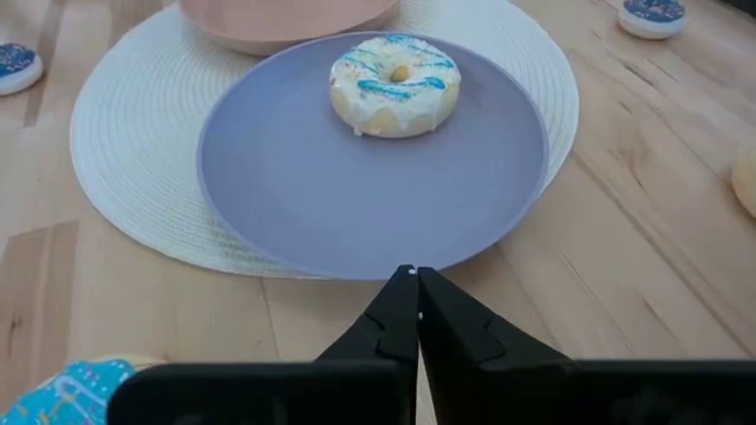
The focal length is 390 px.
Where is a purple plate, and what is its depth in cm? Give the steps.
Position in the image: (350, 206)
Edge pixels: (201, 185), (541, 125)
Size in the image = sqrt((541 - 201)**2 + (185 - 125)**2) = 345 px
Physical size ~ 19.1 cm
Depth = focal length * physical size / size in the image = 390 * 19.1 / 345 = 21.6 cm
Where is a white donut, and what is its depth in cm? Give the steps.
Position in the image: (395, 76)
Edge pixels: (331, 86), (458, 86)
Size in the image = 458 - 331 = 127 px
Physical size ~ 7.7 cm
Depth = focal length * physical size / size in the image = 390 * 7.7 / 127 = 23.6 cm
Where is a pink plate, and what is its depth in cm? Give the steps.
Position in the image: (255, 27)
Edge pixels: (197, 27), (378, 27)
Size in the image = 378 - 197 = 181 px
Physical size ~ 13.6 cm
Depth = focal length * physical size / size in the image = 390 * 13.6 / 181 = 29.3 cm
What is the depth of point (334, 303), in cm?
18.4
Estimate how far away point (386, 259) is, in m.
0.190
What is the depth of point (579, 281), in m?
0.189
